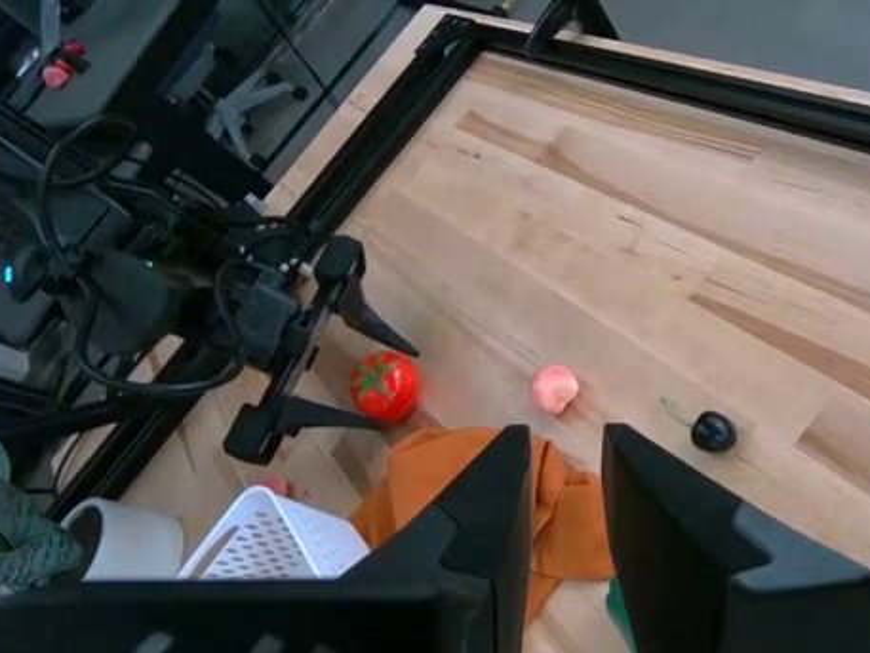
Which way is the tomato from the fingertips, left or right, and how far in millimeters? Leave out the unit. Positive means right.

-110

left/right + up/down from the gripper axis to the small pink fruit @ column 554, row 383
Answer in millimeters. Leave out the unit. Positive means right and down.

[16, 117]

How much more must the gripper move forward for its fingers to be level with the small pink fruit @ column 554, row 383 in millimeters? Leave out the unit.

286

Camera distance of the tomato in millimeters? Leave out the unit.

472

